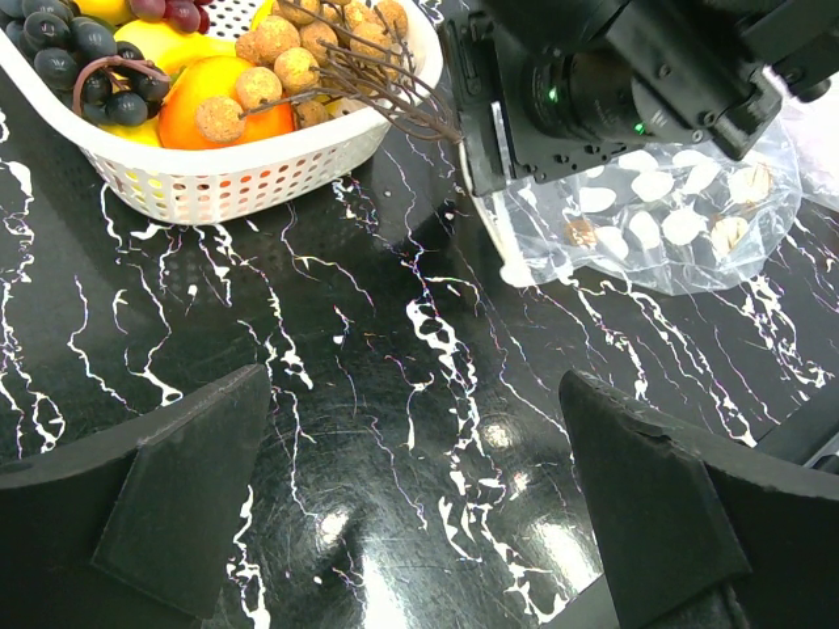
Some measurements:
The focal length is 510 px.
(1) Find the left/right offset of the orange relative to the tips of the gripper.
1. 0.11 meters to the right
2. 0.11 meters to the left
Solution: 2
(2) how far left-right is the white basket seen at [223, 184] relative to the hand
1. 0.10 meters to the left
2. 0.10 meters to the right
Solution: 1
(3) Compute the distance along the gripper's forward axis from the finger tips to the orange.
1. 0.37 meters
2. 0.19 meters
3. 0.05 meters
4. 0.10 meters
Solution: 2
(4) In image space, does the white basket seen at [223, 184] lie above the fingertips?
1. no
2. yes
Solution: 2
